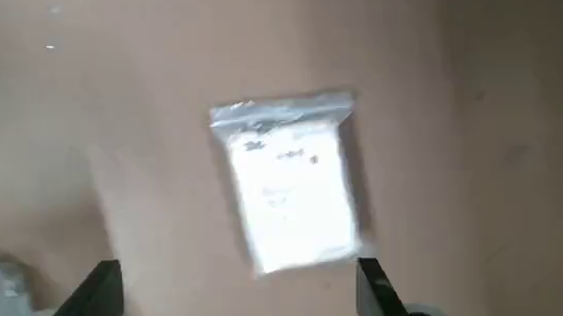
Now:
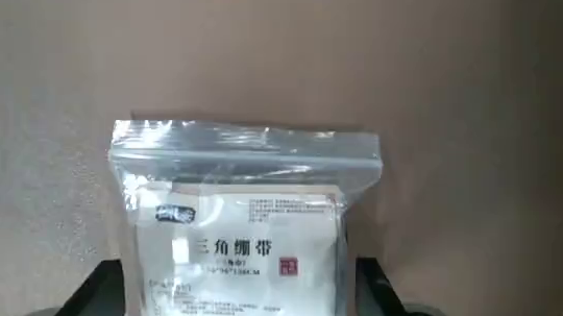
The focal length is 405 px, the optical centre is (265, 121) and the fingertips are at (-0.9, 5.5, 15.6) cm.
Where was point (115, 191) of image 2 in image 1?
[217, 145]
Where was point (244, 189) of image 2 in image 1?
[285, 128]
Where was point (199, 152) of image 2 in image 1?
[260, 114]
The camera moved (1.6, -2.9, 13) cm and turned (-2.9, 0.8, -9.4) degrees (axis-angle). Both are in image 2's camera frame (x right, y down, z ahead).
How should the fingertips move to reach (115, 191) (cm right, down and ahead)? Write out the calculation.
Match in image 1: (217, 145)
Lens distortion: small
Corrected for the turn = (217, 145) rotated by (2.9, -0.8, 9.4) degrees = (210, 116)
Shift in x = 210 − 115 = 95 px
Pixels from centre = 210 − 265 = -55 px
Depth = (focal length × move right − pixels from centre × move ahead) ÷ shift = (405 × 1.6 − (-55) × 13) ÷ 95 = (648 − (-715)) ÷ 95 = 1363 ÷ 95 = 14.3 cm
Right of the camera = (x − centre x) × depth ÷ focal length = (115 − 265) × 14.3 ÷ 405 = -5.3 cm
Down from the camera = (y − centre y) × depth ÷ focal length = (191 − 121) × 14.3 ÷ 405 = 2.5 cm
From the fingertips = (right, down, depth) − fingertips = (-5.3, 2.5, 14.3) − (-0.9, 5.5, 15.6) = (-4.4, -3.0, -1.3) cm
Between the fingers? no
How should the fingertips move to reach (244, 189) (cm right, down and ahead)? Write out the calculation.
Match in image 1: (285, 128)
Lens distortion: small
Corrected for the turn = (285, 128) rotated by (2.9, -0.8, 9.4) degrees = (280, 110)
Shift in y = 110 − 189 = -79 px
Pixels from centre = 110 − 121 = -11 px
Depth = (focal length × move down − pixels from centre × move ahead) ÷ shift = (405 × (-2.9) − (-11) × 13) ÷ (-79) = (-1174.5 − (-143)) ÷ (-79) = -1031.5 ÷ (-79) = 13.1 cm
Right of the camera = (x − centre x) × depth ÷ focal length = (244 − 265) × 13.1 ÷ 405 = -0.7 cm
Down from the camera = (y − centre y) × depth ÷ focal length = (189 − 121) × 13.1 ÷ 405 = 2.2 cm
From the fingertips = (right, down, depth) − fingertips = (-0.7, 2.2, 13.1) − (-0.9, 5.5, 15.6) = (0.2, -3.3, -2.5) cm
Between the fingers? no
